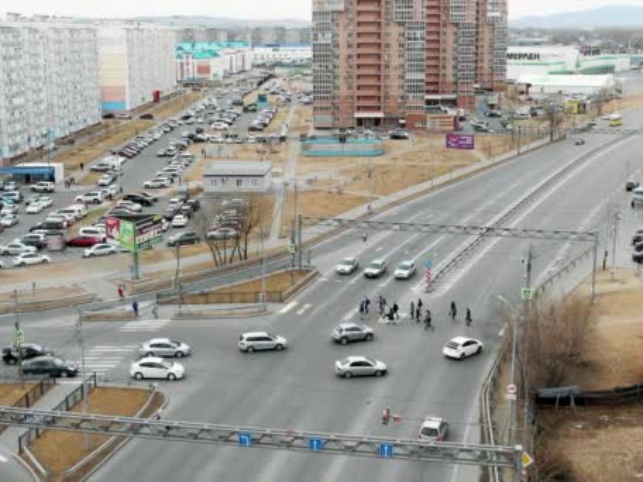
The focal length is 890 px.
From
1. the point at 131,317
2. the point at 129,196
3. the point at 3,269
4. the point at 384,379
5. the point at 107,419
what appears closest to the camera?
the point at 107,419

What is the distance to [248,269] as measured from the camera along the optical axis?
55385 millimetres

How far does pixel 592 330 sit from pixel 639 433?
7.94m

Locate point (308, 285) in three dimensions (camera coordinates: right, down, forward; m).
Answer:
(-0.80, 2.64, 52.65)

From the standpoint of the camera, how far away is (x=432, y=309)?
47685mm

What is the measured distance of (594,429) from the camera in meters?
33.8

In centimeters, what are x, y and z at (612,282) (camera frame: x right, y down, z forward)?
(1707, 244, 5202)

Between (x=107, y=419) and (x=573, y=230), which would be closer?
(x=107, y=419)

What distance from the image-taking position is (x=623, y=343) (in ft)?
137

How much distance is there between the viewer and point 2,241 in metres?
65.4

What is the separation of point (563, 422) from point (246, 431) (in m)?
14.4

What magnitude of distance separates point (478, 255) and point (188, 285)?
19.7 m

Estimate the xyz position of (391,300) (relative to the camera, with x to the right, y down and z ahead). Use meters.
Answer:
(3.90, 3.35, 49.49)

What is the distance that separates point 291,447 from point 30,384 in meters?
16.2

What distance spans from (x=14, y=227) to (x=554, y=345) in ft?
159

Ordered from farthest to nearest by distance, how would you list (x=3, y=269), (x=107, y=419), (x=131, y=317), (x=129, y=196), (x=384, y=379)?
1. (x=129, y=196)
2. (x=3, y=269)
3. (x=131, y=317)
4. (x=384, y=379)
5. (x=107, y=419)

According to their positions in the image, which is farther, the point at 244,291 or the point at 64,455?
the point at 244,291

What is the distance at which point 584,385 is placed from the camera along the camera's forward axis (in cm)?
3737

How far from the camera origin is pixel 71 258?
196 ft

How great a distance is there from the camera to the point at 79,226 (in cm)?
7041

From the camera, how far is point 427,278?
51374 millimetres

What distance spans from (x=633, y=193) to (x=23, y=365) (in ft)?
189

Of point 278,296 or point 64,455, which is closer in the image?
point 64,455
